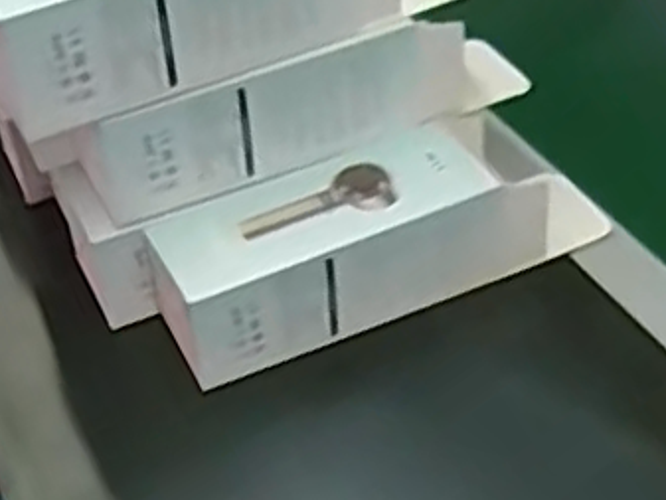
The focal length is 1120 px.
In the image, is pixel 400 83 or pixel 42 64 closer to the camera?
pixel 42 64

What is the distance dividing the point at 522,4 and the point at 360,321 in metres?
0.402

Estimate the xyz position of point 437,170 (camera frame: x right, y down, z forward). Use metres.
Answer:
(0.050, -0.038, 0.540)

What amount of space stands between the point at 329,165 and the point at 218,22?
9.7 centimetres

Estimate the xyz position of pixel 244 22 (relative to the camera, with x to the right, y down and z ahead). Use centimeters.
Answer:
(-3.9, -10.0, 49.3)

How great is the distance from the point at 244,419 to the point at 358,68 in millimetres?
177

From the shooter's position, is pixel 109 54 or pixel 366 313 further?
pixel 366 313

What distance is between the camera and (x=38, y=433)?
497 mm

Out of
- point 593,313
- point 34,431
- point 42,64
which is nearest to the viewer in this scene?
point 42,64

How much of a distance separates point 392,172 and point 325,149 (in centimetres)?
3.6

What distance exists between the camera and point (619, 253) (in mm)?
589

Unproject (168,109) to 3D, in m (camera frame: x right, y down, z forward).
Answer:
(-0.073, -0.062, 0.495)

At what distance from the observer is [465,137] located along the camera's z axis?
58.8cm

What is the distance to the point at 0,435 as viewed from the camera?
0.511 m

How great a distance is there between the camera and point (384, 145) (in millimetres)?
557

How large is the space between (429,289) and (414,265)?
2.2cm

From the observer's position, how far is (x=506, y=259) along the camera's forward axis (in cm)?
56.7

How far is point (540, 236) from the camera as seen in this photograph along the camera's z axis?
0.568 meters

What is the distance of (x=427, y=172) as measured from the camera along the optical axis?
0.539 meters

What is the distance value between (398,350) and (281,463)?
7.8cm

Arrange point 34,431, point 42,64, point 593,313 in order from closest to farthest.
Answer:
point 42,64
point 34,431
point 593,313

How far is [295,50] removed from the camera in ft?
1.693

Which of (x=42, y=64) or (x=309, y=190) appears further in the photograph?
(x=309, y=190)
